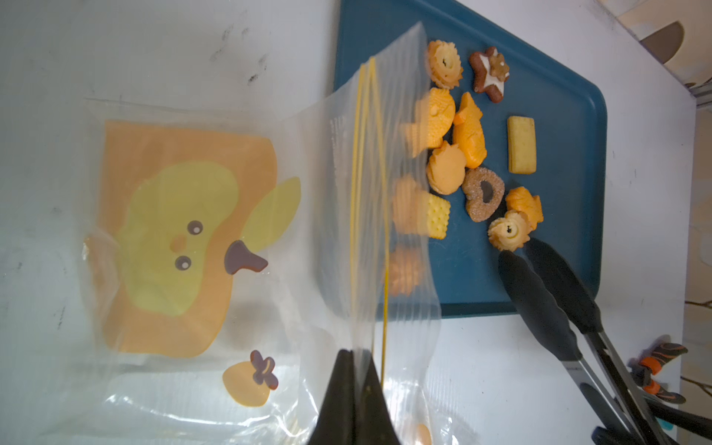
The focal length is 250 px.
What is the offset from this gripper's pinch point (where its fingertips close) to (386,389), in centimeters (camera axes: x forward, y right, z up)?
(11.7, 2.7, -8.5)

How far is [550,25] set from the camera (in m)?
0.302

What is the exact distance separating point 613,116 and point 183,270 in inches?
21.73

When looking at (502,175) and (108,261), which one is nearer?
(108,261)

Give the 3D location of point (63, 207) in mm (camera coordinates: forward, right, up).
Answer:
(132, -155, 7)

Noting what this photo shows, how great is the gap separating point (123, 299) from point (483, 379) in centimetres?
30.8

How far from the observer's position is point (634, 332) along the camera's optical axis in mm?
382

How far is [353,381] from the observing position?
0.078m

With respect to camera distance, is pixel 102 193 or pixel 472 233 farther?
pixel 472 233

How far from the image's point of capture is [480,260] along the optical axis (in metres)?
0.248

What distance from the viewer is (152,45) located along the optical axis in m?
0.148

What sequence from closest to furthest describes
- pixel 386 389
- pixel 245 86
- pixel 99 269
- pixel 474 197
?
pixel 99 269 < pixel 245 86 < pixel 386 389 < pixel 474 197

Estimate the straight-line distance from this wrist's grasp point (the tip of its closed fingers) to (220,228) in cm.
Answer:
11.3

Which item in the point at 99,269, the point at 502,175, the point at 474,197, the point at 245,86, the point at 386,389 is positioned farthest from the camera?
the point at 502,175

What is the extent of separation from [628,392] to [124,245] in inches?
15.40

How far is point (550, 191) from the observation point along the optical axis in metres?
0.292

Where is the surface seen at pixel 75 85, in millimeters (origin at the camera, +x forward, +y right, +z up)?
(135, -152, 69)

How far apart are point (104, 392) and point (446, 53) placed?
33.0 centimetres

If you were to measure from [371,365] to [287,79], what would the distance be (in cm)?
17.8

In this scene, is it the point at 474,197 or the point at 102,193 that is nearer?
the point at 102,193

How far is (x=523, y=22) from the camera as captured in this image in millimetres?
281

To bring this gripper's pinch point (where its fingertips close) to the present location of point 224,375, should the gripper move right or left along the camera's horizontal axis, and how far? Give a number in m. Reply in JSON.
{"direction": "left", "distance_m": 0.084}

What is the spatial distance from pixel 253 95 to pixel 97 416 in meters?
0.198

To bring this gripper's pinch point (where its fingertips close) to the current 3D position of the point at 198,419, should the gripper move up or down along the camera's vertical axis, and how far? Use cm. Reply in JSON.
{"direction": "down", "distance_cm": 6.5}

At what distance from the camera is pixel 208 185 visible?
0.154 meters

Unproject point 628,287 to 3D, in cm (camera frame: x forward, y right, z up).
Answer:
(37.6, 41.5, -9.4)

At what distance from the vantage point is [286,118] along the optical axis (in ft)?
0.580
